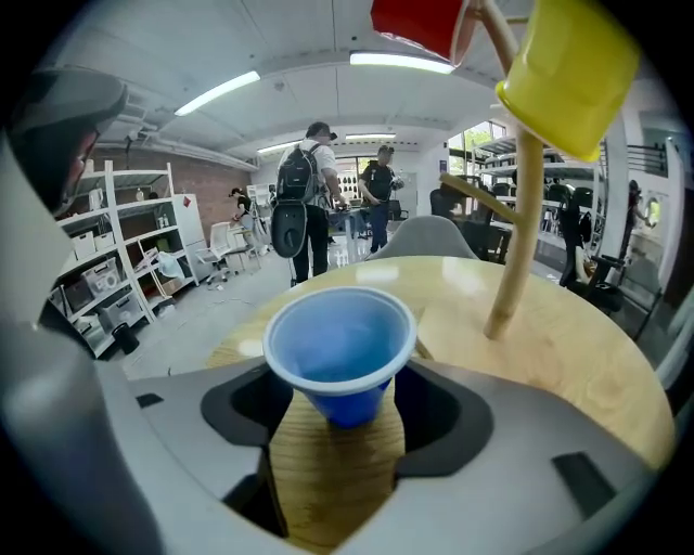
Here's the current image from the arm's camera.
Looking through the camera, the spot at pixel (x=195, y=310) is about 166 centimetres away.
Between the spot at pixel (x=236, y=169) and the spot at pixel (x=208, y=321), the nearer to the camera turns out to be the spot at pixel (x=208, y=321).
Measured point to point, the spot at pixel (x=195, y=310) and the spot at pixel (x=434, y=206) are 290 centimetres apart.
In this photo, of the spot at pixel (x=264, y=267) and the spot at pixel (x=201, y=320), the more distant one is the spot at pixel (x=264, y=267).
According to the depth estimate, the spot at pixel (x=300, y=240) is 135 centimetres from the camera.
